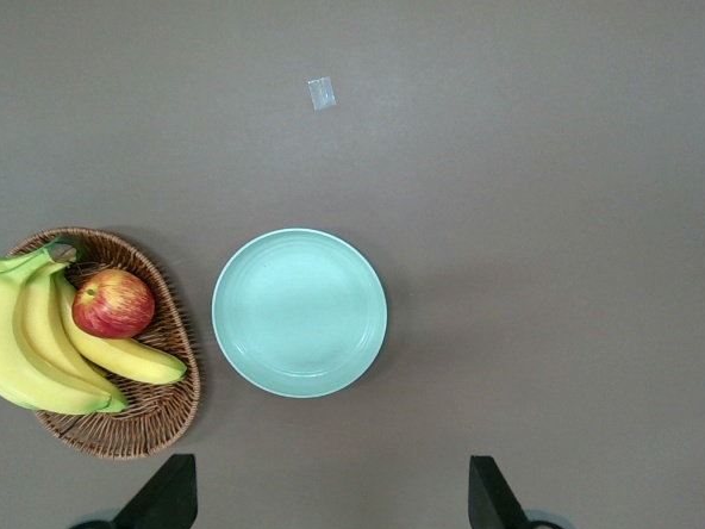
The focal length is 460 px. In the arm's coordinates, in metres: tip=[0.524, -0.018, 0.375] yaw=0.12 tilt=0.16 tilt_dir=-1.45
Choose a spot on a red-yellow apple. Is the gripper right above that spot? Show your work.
Red-yellow apple: pixel (114, 306)
Spot straight below the gripper: (353, 267)
Error right in the image ≈ -0.241 m
Error up in the image ≈ -0.022 m
Image right, in the arm's axes = (cos(yaw), sin(yaw)) = (cos(0.12), sin(0.12)) = (0.993, 0.120)
Image up, in the arm's axes = (-sin(yaw), cos(yaw)) = (-0.120, 0.993)
Move = error right · image right + error up · image up = -0.241 · (0.993, 0.120) + (-0.022) · (-0.120, 0.993) = (-0.237, -0.051) m
New position = tip + move = (0.524, -0.018) + (-0.237, -0.051) = (0.287, -0.069) m
Distance to move = √((-0.237)² + (-0.051)²) = 0.242 m
Lined up (within 0.02 m)? 0.242 ≥ 0.02, so no
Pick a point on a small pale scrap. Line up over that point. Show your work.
Small pale scrap: pixel (320, 89)
Spot straight below the gripper: (353, 267)
Error right in the image ≈ -0.030 m
Error up in the image ≈ 0.192 m
Image right, in the arm's axes = (cos(yaw), sin(yaw)) = (cos(0.12), sin(0.12)) = (0.993, 0.120)
Image up, in the arm's axes = (-sin(yaw), cos(yaw)) = (-0.120, 0.993)
Move = error right · image right + error up · image up = -0.030 · (0.993, 0.120) + 0.192 · (-0.120, 0.993) = (-0.053, 0.187) m
New position = tip + move = (0.524, -0.018) + (-0.053, 0.187) = (0.471, 0.169) m
Distance to move = √((-0.053)² + 0.187²) = 0.194 m
Lined up before moving (within 0.02 m)? 0.194 ≥ 0.02, so no
